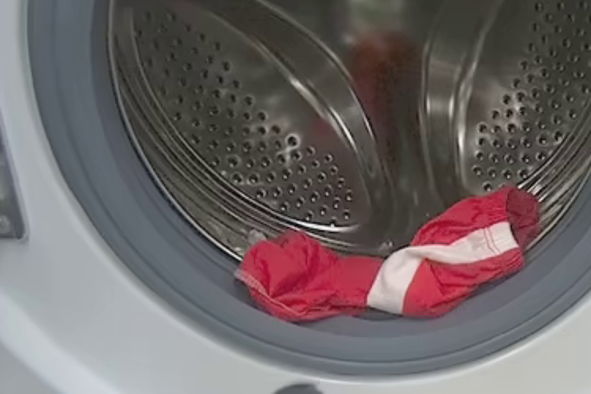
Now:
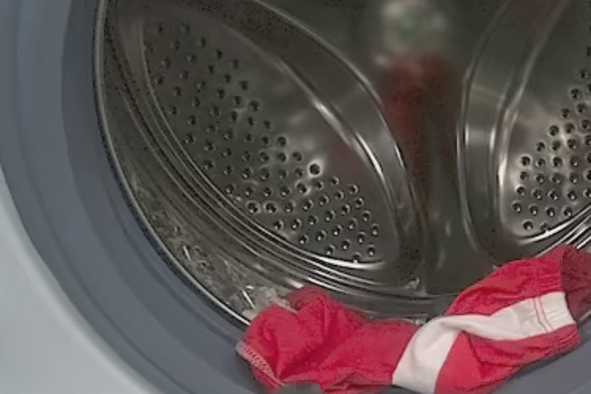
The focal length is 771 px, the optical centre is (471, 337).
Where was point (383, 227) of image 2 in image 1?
[357, 193]
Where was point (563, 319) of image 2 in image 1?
[508, 243]
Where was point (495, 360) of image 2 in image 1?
[453, 281]
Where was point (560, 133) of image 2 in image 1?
[512, 101]
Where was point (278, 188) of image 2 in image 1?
[260, 159]
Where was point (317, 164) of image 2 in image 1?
[295, 137]
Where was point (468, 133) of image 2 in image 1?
[430, 103]
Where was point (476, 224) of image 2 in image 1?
[441, 188]
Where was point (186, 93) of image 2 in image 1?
[175, 75]
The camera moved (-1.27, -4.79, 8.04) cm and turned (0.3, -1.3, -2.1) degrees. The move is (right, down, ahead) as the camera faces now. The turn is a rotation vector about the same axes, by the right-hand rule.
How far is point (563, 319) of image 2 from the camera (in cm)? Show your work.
Same point in image 1: (508, 243)
Lens distortion: small
Without the rotation = (508, 243) rotated by (-0.3, 1.3, 2.1) degrees = (529, 249)
Disparity in y = 249 - 319 = -70 px
Pixels from centre = 249 - 337 = -88 px
Depth = (focal length * move down - pixels from centre * move ahead) / disparity = (771 * (-4.79) - (-88) * 8.04) / (-70) = (-3693.09 - (-707.52)) / (-70) = -2985.57 / (-70) = 42.7 cm
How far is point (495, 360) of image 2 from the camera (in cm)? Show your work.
Same point in image 1: (453, 281)
Lens distortion: small
Without the rotation = (453, 281) rotated by (-0.3, 1.3, 2.1) degrees = (472, 285)
Disparity in y = 285 - 360 = -75 px
Pixels from centre = 285 - 337 = -52 px
Depth = (focal length * move down - pixels from centre * move ahead) / disparity = (771 * (-4.79) - (-52) * 8.04) / (-75) = (-3693.09 - (-418.08)) / (-75) = -3275.01 / (-75) = 43.7 cm
